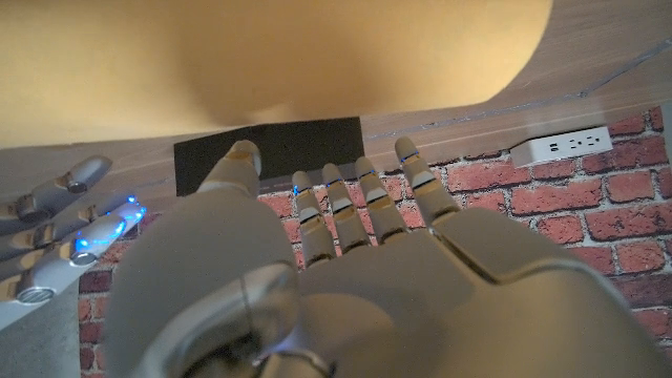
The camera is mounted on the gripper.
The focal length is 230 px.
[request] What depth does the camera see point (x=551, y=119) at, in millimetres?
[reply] 372 millimetres.
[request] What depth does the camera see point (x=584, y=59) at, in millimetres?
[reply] 214 millimetres.
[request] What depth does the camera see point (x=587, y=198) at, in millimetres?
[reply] 525 millimetres.
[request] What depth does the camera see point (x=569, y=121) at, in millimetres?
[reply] 400 millimetres.
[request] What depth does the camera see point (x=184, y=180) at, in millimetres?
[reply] 246 millimetres.
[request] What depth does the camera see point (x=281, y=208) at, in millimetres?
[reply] 626 millimetres.
